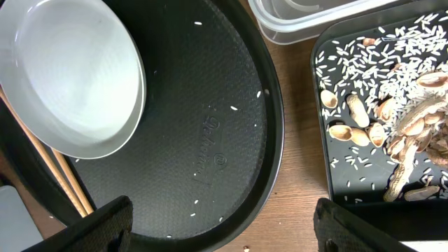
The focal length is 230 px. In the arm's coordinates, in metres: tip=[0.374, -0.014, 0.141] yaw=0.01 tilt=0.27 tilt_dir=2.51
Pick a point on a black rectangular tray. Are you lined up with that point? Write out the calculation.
Black rectangular tray: pixel (404, 219)
Where the gripper would land: (253, 123)
Offset right in the image ≈ 0.144 m
Offset up in the image ≈ -0.077 m
Image right, in the arm's axes = (cos(yaw), sin(yaw)) = (cos(0.01), sin(0.01)) = (1.000, 0.010)
Image up, in the arm's axes = (-sin(yaw), cos(yaw)) = (-0.010, 1.000)
Move = offset right × image right + offset up × image up = 0.144 × (1.000, 0.010) + (-0.077) × (-0.010, 1.000) = (0.145, -0.076) m
Target = tip + move = (0.374, -0.014) + (0.145, -0.076) = (0.519, -0.090) m
Length of the move = √(0.145² + (-0.076)²) = 0.164 m
Lined up (within 0.02 m)? 0.164 ≥ 0.02, so no
